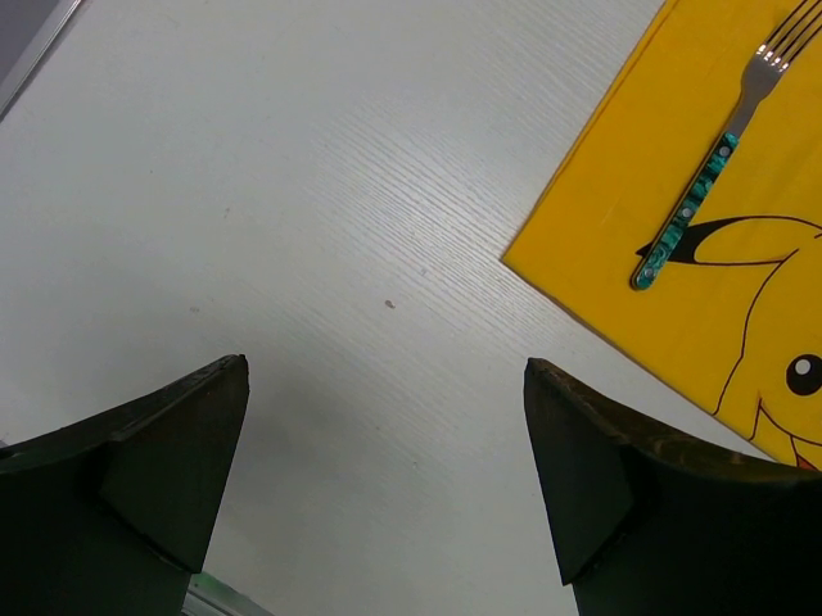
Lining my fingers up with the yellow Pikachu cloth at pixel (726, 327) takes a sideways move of 22 centimeters to the right.
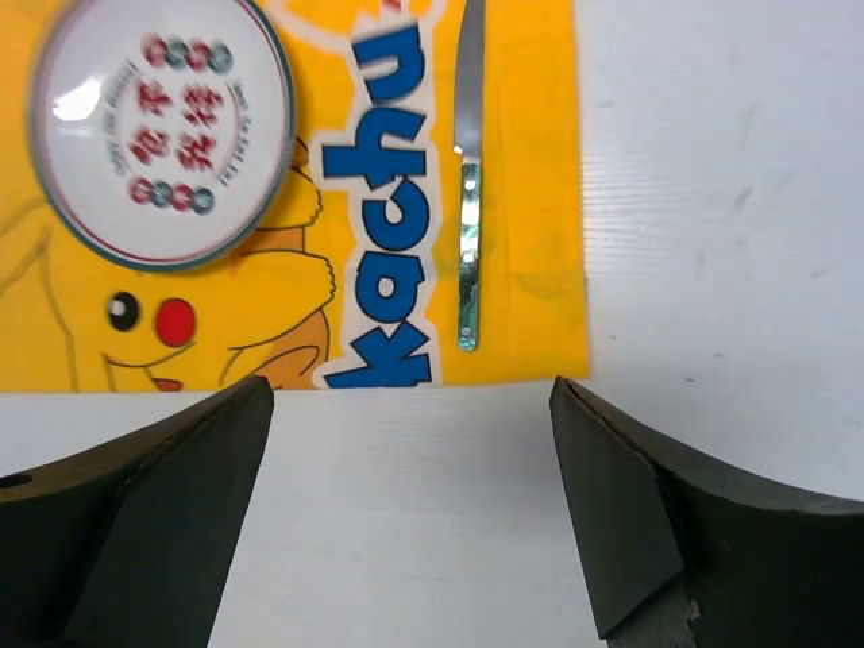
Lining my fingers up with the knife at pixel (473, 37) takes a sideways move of 3 centimeters to the right.
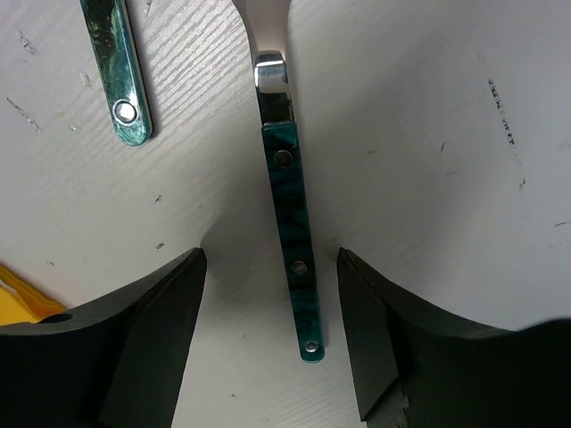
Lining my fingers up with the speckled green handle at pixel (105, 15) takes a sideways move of 5 centimeters to the left.
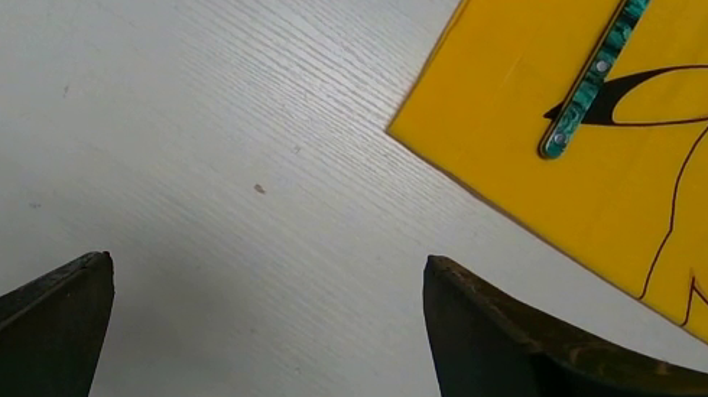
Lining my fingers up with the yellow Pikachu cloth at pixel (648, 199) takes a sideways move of 22 centimeters to the right.
